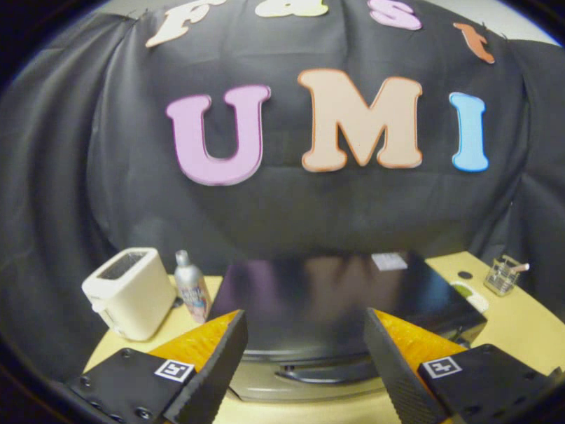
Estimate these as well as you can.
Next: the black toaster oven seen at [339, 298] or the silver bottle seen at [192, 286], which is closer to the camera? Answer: The black toaster oven.
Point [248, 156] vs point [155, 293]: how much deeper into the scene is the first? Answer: Roughly 17.6 centimetres.
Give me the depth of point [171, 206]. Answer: Roughly 64.8 centimetres.
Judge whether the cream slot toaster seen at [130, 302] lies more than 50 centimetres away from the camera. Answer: No.
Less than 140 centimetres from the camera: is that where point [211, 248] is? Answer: Yes.
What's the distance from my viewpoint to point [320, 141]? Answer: Roughly 56.0 centimetres.
